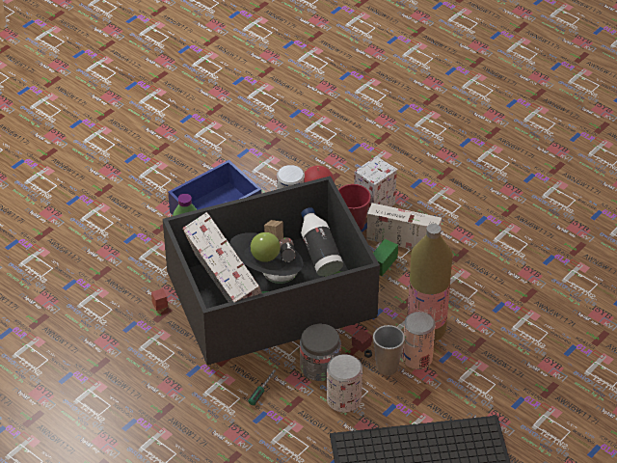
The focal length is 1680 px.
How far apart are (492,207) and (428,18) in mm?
733

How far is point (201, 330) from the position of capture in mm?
3617

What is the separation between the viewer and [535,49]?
173.84 inches

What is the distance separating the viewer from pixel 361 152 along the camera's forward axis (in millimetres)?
4134

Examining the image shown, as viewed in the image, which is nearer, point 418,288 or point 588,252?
point 418,288

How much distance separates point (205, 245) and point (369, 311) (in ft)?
1.321

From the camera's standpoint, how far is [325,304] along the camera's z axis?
3656 millimetres

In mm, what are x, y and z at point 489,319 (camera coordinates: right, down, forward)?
(404, 197, 3748)

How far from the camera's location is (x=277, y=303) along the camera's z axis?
3.597 metres

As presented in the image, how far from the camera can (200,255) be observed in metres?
3.639

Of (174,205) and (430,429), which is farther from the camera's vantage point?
(174,205)

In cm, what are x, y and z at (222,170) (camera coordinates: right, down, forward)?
(-20.6, -14.6, 401.2)

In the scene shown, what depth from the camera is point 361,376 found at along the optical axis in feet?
11.509

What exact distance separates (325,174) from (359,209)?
15.7cm

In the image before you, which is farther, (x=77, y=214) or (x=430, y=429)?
(x=77, y=214)

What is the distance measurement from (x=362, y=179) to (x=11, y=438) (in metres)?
1.015

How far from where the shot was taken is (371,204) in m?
3.885
